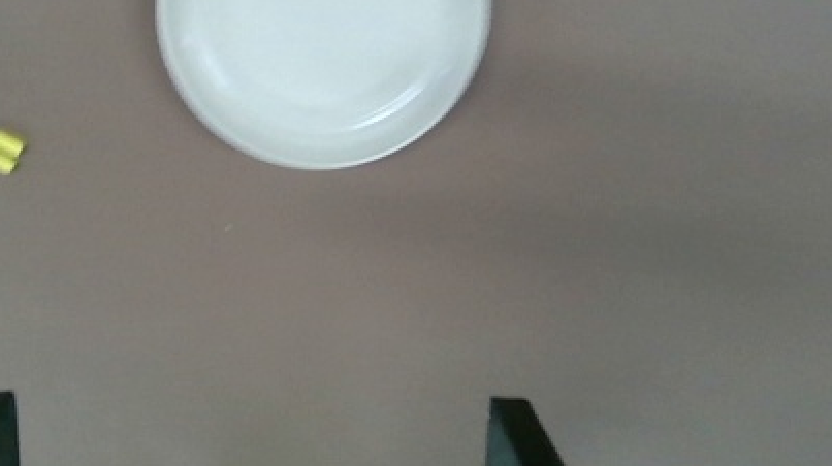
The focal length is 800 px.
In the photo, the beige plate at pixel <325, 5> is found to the right of the gripper.
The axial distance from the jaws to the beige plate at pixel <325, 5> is 35.1 cm.
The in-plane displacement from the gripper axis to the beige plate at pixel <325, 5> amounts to 2.2 cm right and 9.5 cm up.
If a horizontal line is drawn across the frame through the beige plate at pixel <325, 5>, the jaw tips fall below it.
